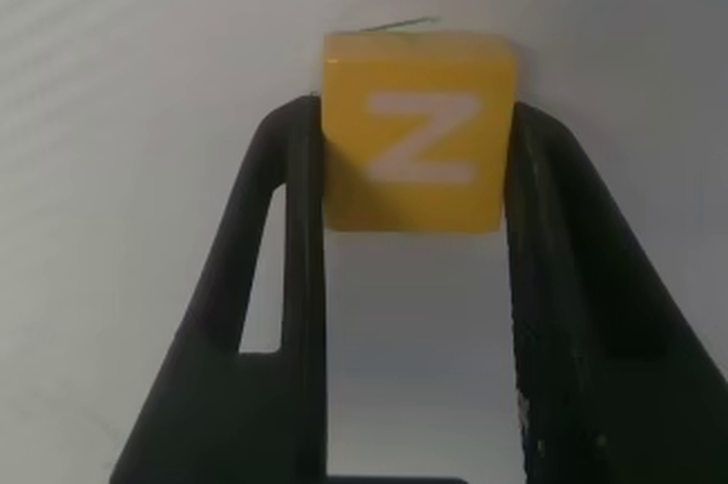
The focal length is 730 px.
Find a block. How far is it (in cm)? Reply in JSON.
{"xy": [420, 85], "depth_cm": 11.2}
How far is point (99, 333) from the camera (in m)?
0.146
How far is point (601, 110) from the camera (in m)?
0.132
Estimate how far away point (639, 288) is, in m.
0.088
